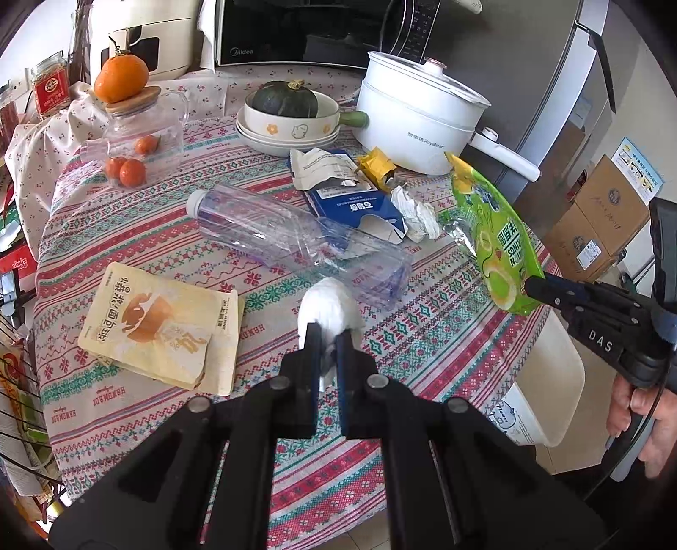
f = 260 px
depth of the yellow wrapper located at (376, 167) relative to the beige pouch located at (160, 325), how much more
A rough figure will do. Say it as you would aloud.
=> twelve centimetres
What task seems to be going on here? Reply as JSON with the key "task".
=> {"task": "clearing rubbish off a table with grippers"}
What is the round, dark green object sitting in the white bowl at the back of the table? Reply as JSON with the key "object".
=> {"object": "small pumpkin or squash"}
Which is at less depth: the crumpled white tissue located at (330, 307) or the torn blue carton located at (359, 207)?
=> the crumpled white tissue
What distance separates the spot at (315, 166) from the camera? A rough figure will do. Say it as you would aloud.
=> thirty centimetres
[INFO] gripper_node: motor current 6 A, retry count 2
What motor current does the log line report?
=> The log line reports a motor current of 6 A.
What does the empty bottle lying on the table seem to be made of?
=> Clear plastic
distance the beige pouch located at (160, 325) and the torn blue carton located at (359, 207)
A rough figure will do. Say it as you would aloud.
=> twenty-four centimetres
